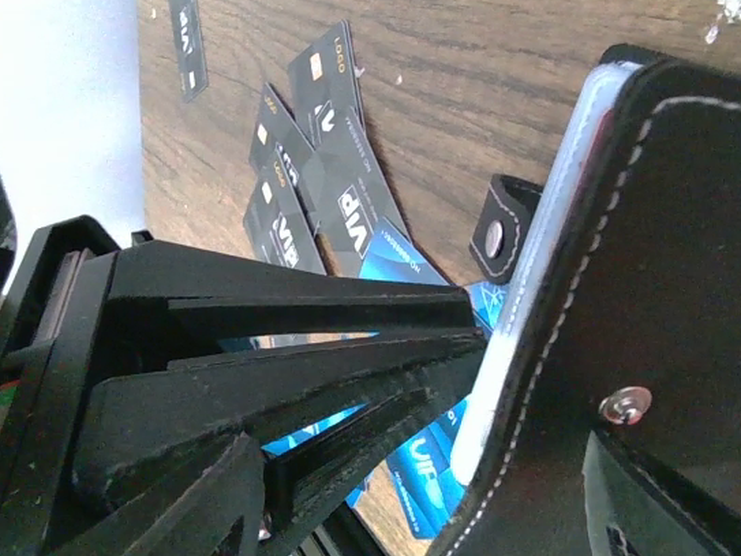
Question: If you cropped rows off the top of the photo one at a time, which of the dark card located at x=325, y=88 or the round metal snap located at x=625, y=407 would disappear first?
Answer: the dark card

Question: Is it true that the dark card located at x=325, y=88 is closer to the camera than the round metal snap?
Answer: no

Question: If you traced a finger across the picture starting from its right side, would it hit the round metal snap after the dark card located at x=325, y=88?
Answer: no

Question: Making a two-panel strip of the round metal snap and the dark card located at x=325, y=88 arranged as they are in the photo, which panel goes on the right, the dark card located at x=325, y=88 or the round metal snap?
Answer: the round metal snap

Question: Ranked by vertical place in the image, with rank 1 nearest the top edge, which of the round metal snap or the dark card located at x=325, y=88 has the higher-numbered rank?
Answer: the round metal snap

